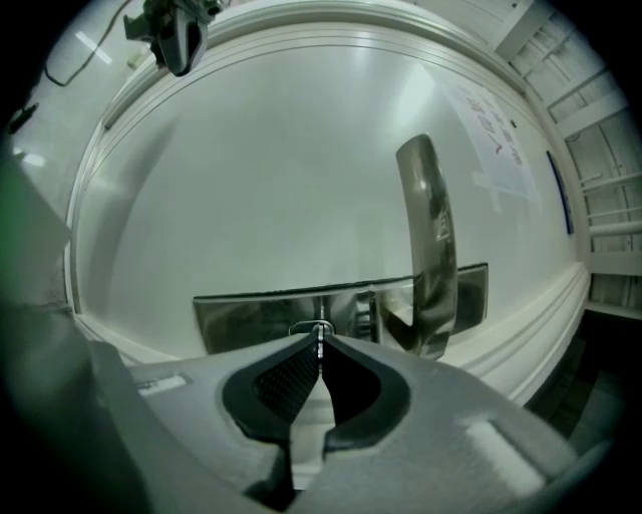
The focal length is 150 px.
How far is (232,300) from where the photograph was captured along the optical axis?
130 mm

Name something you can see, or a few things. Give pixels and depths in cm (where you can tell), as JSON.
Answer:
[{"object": "thin metal key", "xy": [319, 341]}, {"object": "handle", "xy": [428, 241], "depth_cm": 6.7}, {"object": "plate", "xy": [251, 315], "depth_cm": 12.7}]

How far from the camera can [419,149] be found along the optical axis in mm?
62

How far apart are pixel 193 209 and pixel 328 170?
15.8 cm

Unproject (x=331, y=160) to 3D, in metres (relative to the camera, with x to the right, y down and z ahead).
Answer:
(0.010, -0.095, 0.135)

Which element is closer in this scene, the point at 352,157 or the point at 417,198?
the point at 417,198

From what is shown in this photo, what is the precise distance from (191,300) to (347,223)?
0.622ft

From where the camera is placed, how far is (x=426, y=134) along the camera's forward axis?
0.130 metres

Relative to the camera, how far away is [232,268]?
0.447 feet

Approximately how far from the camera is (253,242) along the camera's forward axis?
0.446ft

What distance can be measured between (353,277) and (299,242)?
0.189 ft

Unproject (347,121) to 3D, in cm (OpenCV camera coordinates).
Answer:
(2.9, -15.0, 13.4)

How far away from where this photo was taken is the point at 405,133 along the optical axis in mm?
132

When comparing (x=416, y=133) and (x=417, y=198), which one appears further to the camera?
(x=416, y=133)

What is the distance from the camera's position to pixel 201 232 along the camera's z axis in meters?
0.138

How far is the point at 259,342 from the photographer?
0.125 meters

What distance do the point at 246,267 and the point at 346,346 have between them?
0.111 m
